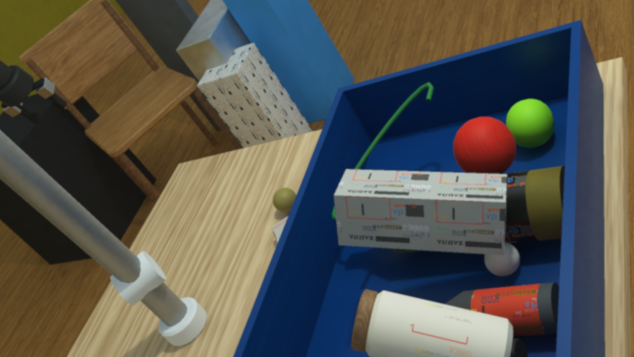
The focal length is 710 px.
Tell me if the box located at x=422, y=211 is farther away than the jar located at x=426, y=330. Reply YES or NO. YES
Please tell me the depth of the ball located at x=284, y=199 as seen from the camera. (Unit: cm) Looks like 119.8 cm.
Please verify whether the lens is less than 50 cm from the point at x=487, y=278. Reply YES or NO. NO
The point at x=502, y=322 is how far from the camera? (Unit: cm) Maybe 69.7 cm.
Need depth of the point at x=595, y=302 from the camera. (Unit: cm) Around 75.3 cm.
